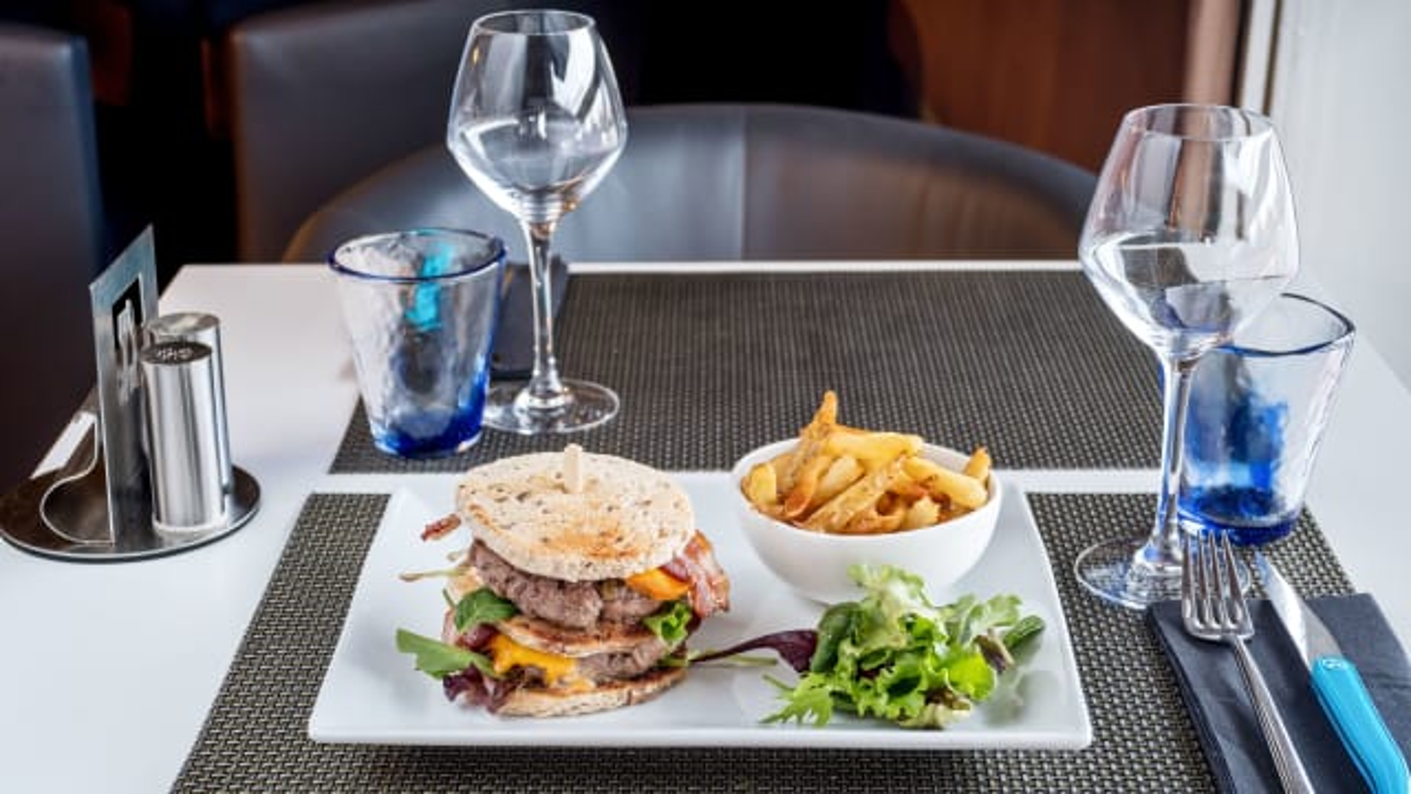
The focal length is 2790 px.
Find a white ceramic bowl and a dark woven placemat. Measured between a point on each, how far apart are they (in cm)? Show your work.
White ceramic bowl: pixel (841, 550), depth ≈ 118.8 cm
Dark woven placemat: pixel (843, 345), depth ≈ 160.7 cm
Offset across the image ≈ 9.7 cm
Depth offset = 160.7 - 118.8 = 41.9 cm
Straight-line distance = √(offset across the image² + depth offset²) = √(9.7² + 41.9²) = 43.0 cm
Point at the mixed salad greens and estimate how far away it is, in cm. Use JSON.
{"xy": [900, 653], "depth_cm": 111.8}
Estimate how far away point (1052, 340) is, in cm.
161.1
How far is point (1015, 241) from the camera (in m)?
1.98
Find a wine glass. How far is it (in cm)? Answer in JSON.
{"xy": [1180, 281], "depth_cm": 120.5}
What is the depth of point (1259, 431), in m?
1.32
